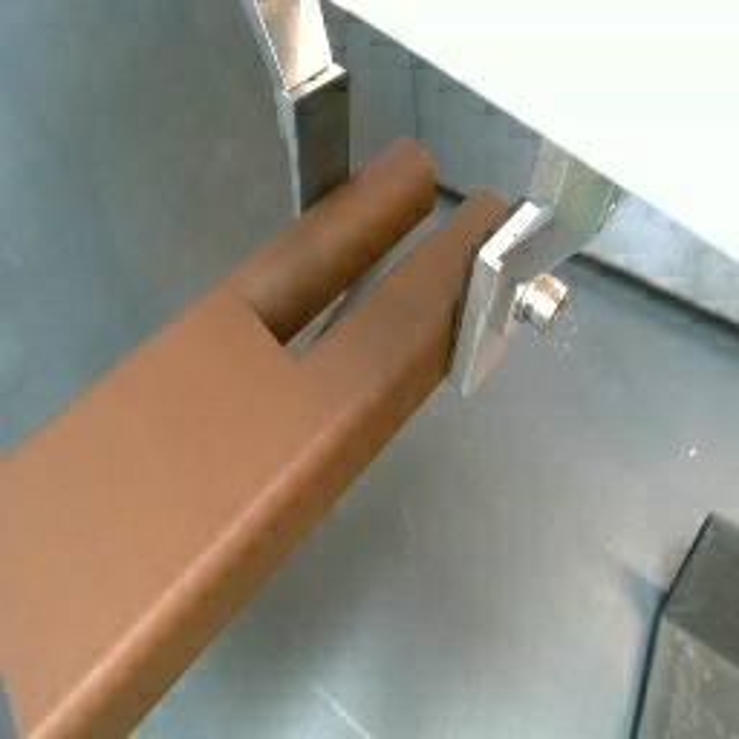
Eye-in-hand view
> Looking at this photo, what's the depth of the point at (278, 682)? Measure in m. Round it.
About 0.20 meters.
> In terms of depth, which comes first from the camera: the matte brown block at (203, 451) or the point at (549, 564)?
The matte brown block at (203, 451).
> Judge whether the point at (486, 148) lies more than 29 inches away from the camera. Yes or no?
No.
